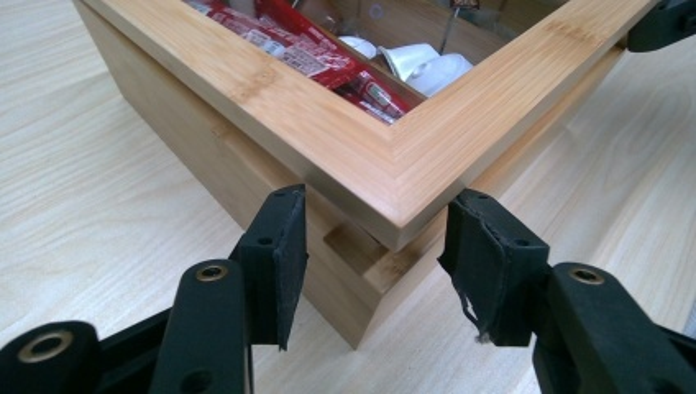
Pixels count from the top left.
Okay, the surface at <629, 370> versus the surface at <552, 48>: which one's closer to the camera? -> The surface at <629, 370>, it seems.
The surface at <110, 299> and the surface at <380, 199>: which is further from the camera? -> That would be the surface at <110, 299>.
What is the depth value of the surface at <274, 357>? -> 16.0 centimeters from the camera.
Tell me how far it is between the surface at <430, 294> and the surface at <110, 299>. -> Close to 15.6 centimeters.
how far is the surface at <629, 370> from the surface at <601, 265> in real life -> I'd say 18.6 centimeters.
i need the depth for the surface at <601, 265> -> That's 20.0 centimeters.
